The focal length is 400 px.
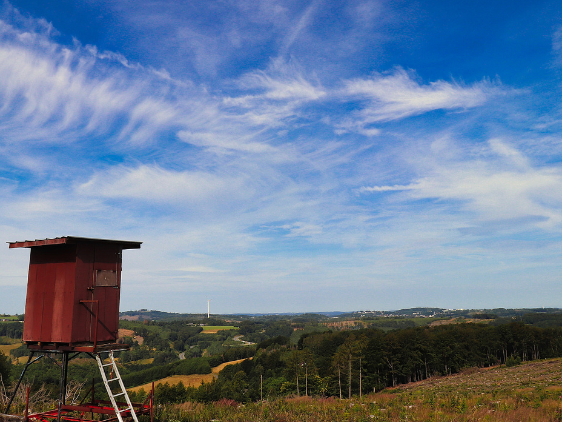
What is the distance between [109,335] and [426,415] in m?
14.4

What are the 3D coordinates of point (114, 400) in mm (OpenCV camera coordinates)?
(-5267, 5911, 12605)

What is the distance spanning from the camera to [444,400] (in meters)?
27.0

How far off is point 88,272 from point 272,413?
10702mm

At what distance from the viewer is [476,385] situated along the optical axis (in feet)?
143

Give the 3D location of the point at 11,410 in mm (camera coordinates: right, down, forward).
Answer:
(-12705, 9352, 18654)

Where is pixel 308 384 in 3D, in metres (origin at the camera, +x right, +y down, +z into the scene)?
(4.65, 31.96, 76.56)

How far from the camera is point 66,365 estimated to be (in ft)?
43.5

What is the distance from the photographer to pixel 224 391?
253 ft

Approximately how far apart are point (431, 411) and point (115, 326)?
52.9ft

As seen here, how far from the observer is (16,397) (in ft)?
71.0

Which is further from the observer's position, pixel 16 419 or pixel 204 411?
pixel 204 411

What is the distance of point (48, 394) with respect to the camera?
76.8ft

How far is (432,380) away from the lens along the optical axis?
68049 mm

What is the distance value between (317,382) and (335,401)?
53809mm

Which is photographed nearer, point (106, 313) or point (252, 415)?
point (106, 313)

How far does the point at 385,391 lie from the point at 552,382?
19.1 meters

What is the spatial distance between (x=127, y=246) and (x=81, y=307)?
8.38 feet

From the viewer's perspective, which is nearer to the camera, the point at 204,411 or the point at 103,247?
the point at 103,247

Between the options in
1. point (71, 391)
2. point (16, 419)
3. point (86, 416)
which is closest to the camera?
point (16, 419)

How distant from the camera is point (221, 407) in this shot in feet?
68.3

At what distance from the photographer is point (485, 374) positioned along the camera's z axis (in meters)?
61.8

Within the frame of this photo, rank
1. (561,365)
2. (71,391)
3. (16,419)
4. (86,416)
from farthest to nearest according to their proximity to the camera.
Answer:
(561,365) > (71,391) > (86,416) > (16,419)
